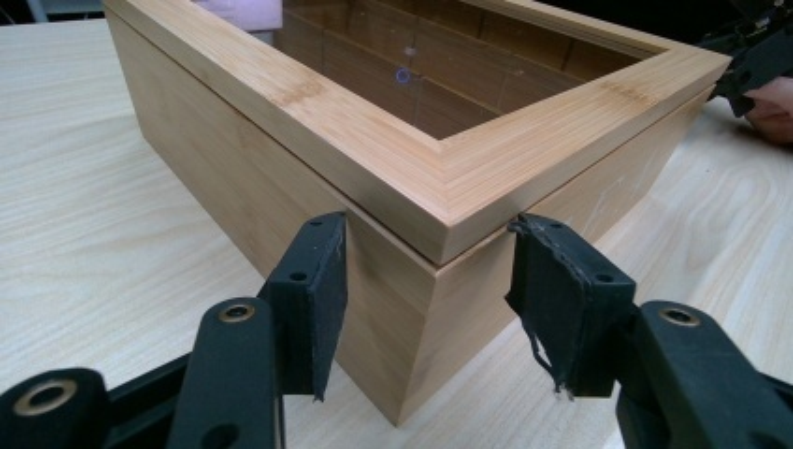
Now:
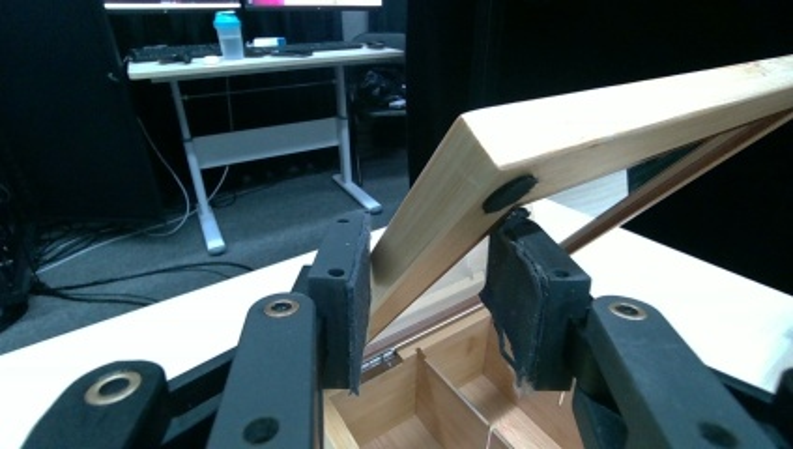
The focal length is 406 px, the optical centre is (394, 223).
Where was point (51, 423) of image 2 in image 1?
on the gripper
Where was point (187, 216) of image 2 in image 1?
hidden
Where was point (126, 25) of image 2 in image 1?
out of view
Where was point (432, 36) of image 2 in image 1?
out of view
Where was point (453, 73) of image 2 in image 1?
out of view
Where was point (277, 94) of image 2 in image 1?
out of view
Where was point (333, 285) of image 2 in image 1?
on the gripper
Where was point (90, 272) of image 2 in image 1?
out of view
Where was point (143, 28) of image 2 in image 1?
out of view
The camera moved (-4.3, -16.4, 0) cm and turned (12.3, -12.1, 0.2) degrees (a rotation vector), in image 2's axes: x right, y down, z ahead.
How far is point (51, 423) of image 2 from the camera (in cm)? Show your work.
Match in image 1: it moves with the camera, so can't triangulate
Depth by eye: about 5.0 cm
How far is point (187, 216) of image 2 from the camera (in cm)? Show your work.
Match in image 1: hidden, so can't triangulate
Depth by eye: about 195.2 cm
